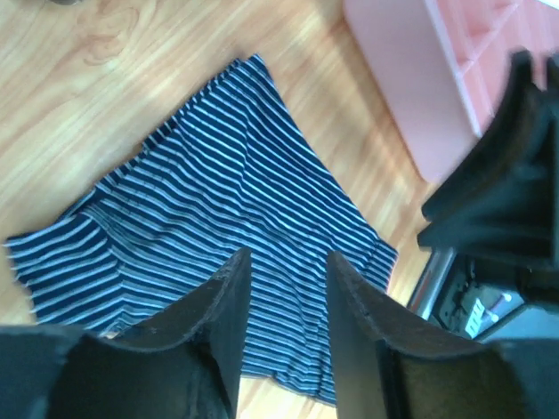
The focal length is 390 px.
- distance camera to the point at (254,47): 0.285 m.
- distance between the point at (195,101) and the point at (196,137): 0.024 m.
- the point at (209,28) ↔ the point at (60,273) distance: 0.181 m.
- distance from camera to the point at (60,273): 0.205 m.
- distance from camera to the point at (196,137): 0.254 m.
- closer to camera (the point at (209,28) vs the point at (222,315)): The point at (222,315).
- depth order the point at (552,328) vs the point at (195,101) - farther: The point at (552,328).
